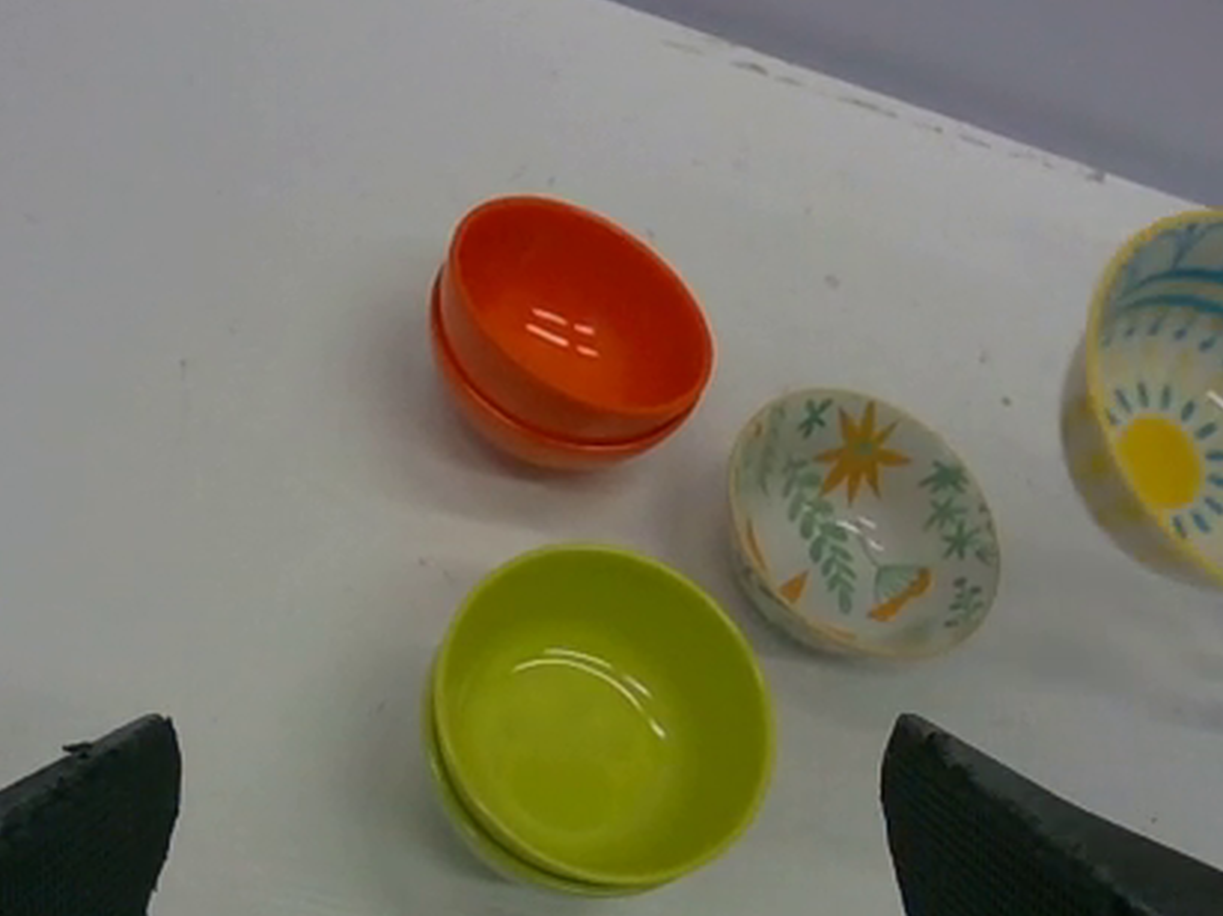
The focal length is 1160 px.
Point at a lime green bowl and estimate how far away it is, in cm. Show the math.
Position in the image: (599, 694)
Opposite edges: (602, 548), (602, 884)
Size in pixels = 884 - 548 = 336 px
Physical size ≈ 11.0 cm
Depth = focal length · physical size / size in pixels = 1160 · 11.0 / 336 = 38.0 cm
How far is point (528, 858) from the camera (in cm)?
34.2
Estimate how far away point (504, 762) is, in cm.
39.4
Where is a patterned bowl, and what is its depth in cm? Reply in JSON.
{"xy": [864, 536], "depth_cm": 50.9}
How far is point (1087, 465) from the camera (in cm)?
33.4
